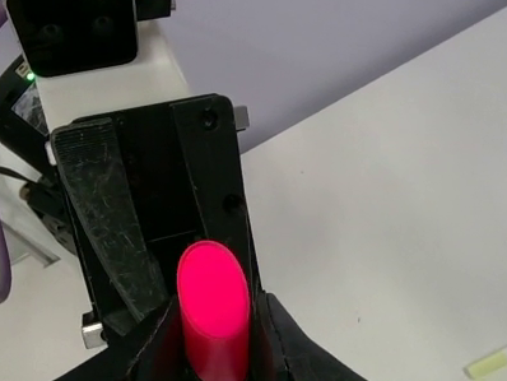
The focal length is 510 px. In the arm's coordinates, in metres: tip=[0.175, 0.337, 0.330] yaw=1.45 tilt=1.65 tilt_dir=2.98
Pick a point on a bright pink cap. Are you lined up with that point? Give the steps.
Bright pink cap: pixel (212, 283)
Spot straight below the gripper: below the picture
Offset right in the picture ≈ 0.012 m
Offset up in the picture ≈ -0.014 m, ignoring height (the point only appears above the landing spot because of the viewpoint)
Picture right, in the arm's axes = (cos(yaw), sin(yaw)) = (cos(1.45), sin(1.45)) = (0.121, 0.993)
Picture up, in the arm's axes = (-sin(yaw), cos(yaw)) = (-0.993, 0.121)
Move = offset right × picture right + offset up × picture up = 0.012 × (0.121, 0.993) + (-0.014) × (-0.993, 0.121) = (0.015, 0.010) m
Target = tip + move = (0.175, 0.337) + (0.015, 0.010) = (0.190, 0.347) m
Distance to move = √(0.015² + 0.010²) = 0.018 m
Lined up (within 0.02 m)? 0.018 < 0.02, so yes
